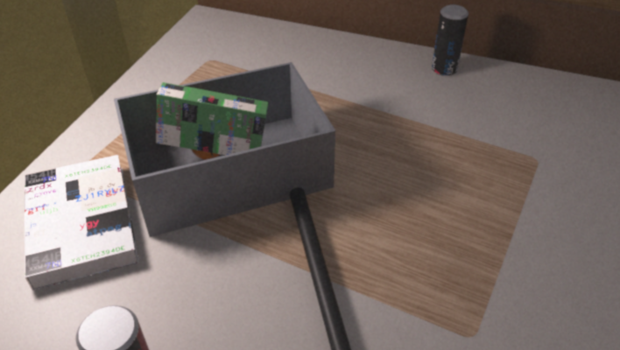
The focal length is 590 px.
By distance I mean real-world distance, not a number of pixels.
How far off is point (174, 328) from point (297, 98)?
446 mm

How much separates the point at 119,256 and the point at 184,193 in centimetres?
12.6

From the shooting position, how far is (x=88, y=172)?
3.127 ft

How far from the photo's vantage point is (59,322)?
0.79 m

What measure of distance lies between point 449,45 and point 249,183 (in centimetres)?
51.6

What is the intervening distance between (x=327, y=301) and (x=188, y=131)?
1.145ft

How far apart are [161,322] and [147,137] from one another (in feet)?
1.16

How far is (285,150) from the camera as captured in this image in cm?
87.7

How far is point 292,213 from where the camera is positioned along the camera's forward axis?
3.041ft

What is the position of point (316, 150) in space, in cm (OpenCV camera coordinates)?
(1.0, -3.7, 90.0)

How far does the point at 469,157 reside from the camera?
3.345 feet

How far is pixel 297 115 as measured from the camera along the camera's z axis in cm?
105.6

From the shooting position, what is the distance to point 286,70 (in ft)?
3.36

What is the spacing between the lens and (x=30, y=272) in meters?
0.81

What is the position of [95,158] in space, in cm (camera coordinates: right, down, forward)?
(-36.8, -2.8, 102.4)

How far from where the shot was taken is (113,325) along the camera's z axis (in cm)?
64.5

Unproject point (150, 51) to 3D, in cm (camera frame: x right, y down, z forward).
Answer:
(-34.2, -26.5, 127.3)
